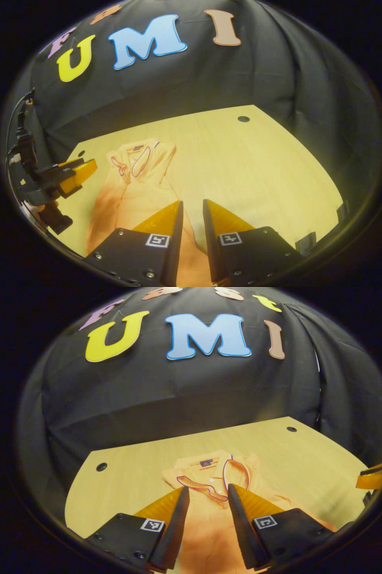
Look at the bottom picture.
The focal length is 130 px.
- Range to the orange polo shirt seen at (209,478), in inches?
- From the viewpoint of this photo, the orange polo shirt seen at (209,478) is 12.2 inches away.
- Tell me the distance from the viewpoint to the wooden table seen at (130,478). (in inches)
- From where the picture was taken, the wooden table seen at (130,478) is about 13.5 inches away.
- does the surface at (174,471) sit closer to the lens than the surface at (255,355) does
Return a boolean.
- True
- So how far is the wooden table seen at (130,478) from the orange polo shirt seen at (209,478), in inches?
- The distance separating the wooden table seen at (130,478) and the orange polo shirt seen at (209,478) is roughly 9.7 inches.
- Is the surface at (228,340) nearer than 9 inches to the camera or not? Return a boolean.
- False
